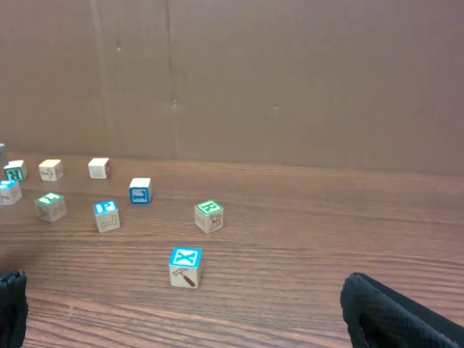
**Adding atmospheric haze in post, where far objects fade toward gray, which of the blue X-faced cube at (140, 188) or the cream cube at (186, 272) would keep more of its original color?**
the cream cube

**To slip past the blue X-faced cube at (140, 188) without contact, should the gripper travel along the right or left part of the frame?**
right

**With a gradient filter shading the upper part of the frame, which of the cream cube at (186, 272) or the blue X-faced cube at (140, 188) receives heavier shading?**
the blue X-faced cube

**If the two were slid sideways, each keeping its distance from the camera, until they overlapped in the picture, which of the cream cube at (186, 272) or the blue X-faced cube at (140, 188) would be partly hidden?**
the blue X-faced cube

